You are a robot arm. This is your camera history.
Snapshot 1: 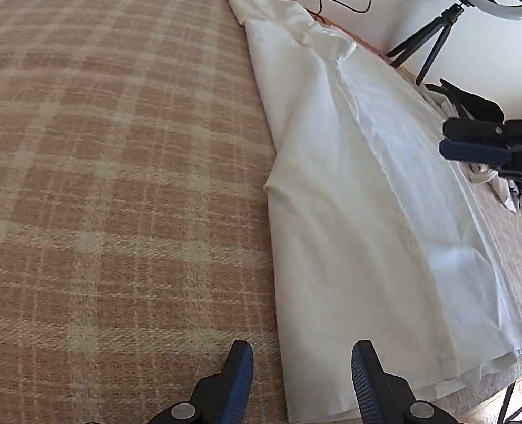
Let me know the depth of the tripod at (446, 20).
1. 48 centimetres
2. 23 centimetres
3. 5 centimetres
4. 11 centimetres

1

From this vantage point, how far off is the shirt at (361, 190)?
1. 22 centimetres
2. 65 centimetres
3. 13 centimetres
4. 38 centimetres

1

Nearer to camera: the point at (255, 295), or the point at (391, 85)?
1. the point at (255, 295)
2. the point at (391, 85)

1

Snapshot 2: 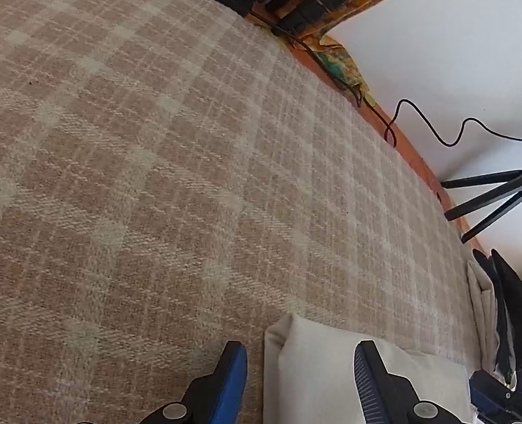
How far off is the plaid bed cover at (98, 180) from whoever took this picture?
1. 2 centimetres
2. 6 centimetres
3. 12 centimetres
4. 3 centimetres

3

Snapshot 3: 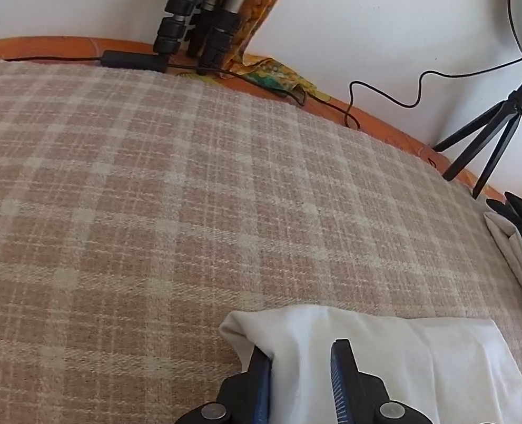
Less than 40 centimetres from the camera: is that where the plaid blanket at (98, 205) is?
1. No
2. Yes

2

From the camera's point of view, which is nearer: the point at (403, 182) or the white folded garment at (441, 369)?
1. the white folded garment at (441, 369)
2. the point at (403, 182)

1

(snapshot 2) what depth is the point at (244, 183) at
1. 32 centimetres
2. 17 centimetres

2

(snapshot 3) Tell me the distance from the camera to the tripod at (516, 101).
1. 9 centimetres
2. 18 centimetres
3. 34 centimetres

3

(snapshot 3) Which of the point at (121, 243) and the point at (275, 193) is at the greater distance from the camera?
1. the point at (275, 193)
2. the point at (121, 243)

1

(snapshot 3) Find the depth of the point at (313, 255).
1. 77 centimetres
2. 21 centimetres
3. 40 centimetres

2

